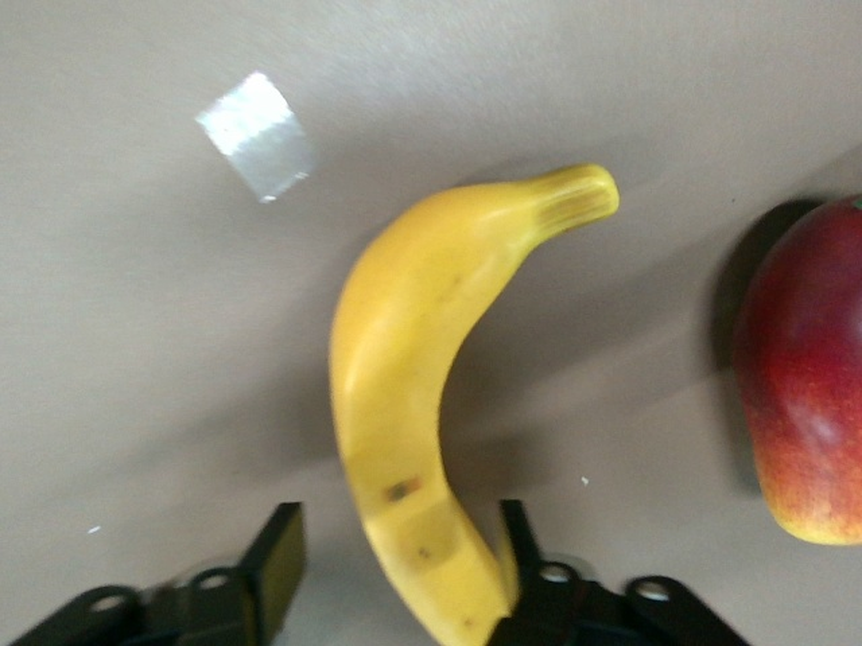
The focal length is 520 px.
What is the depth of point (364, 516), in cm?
16.7
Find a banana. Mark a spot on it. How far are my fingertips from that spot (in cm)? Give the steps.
Where the fingertips would meet: at (402, 526), depth ≈ 16.4 cm
Banana: at (435, 269), depth ≈ 14.8 cm
Ahead = object depth − fingertip depth = 14.8 − 16.4 = -1.6 cm
Right of the fingertips ≈ 1.0 cm
Down from the fingertips ≈ -7.9 cm
Total distance = √(ahead² + right² + down²) = √((-1.6)² + 1.0² + (-7.9)²) = 8.1 cm
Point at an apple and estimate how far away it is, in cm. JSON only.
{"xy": [798, 330], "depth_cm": 15.3}
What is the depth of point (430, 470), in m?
0.165
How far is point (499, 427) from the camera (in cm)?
20.1
